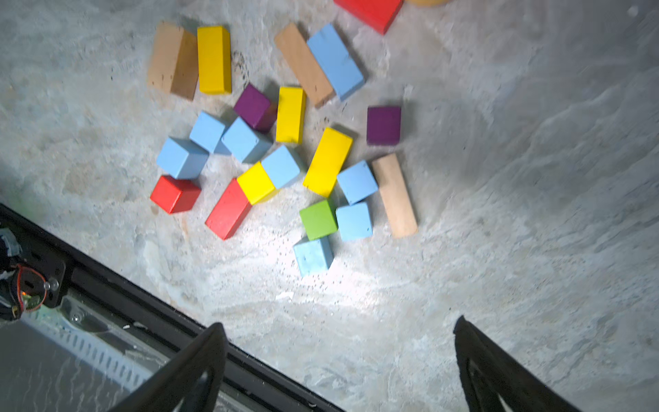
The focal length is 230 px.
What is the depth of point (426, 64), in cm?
22.4
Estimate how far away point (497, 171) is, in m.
0.224
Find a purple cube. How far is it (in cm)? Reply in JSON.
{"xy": [383, 125], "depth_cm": 20.6}
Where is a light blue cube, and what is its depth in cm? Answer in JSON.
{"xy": [182, 158], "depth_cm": 23.6}
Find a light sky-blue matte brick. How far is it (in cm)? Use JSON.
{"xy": [335, 60], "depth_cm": 22.1}
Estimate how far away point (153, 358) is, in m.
0.290
